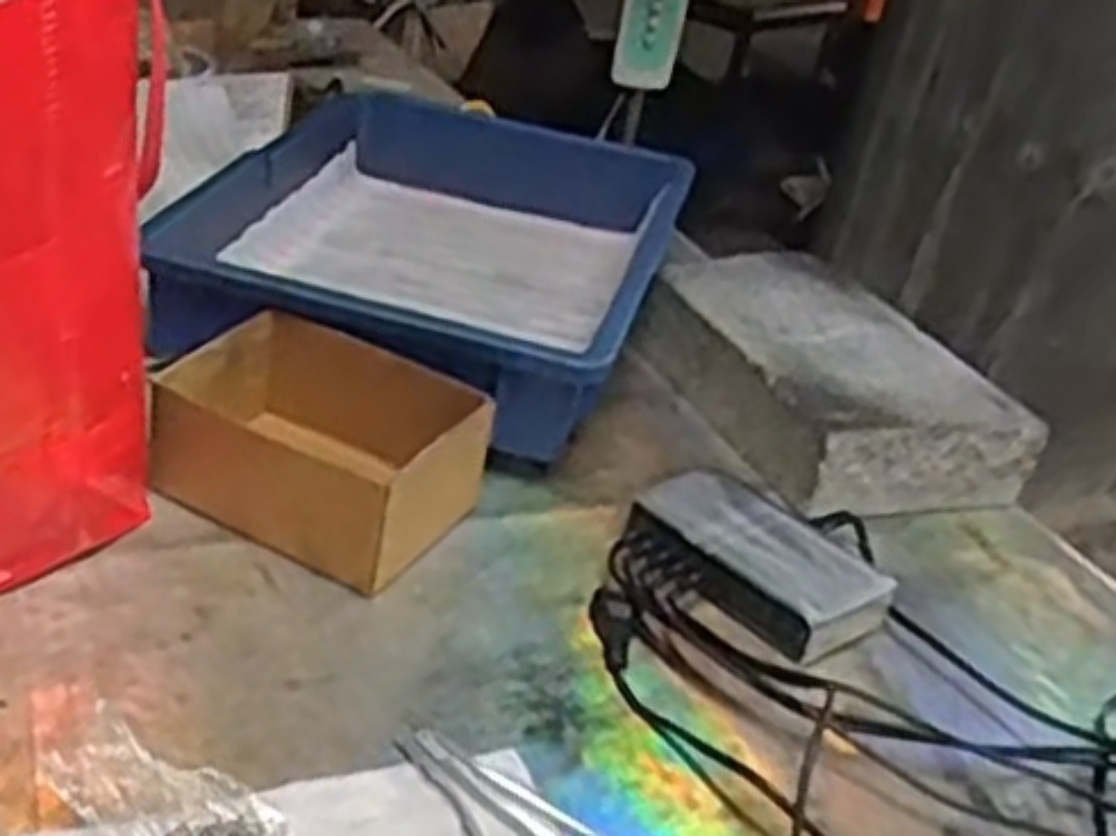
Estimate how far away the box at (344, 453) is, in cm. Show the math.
Opposite edges: (160, 370), (466, 516)
Real size: about 18.2 cm
Apparent size = sqrt((466 - 160)^2 + (516 - 370)^2) = 339 px
Focal length: about 1440 px
Depth = focal length * real size / apparent size = 1440 * 18.2 / 339 = 77.3 cm
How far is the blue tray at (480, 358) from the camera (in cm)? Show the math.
Opposite edges: (141, 228), (616, 362)
Real size: about 33.6 cm
Apparent size = sqrt((616 - 141)^2 + (362 - 228)^2) = 494 px
Depth = focal length * real size / apparent size = 1440 * 33.6 / 494 = 97.9 cm
